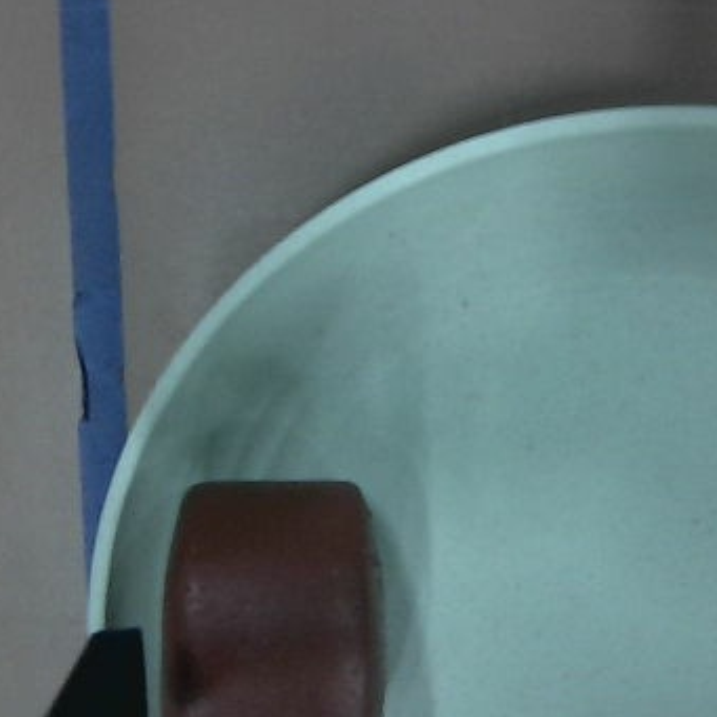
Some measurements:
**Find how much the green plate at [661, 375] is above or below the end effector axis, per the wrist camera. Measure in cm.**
Target offset 4.2cm up.

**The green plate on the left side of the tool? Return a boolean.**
false

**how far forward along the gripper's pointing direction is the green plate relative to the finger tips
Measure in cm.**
Roughly 2.2cm ahead of the tips.

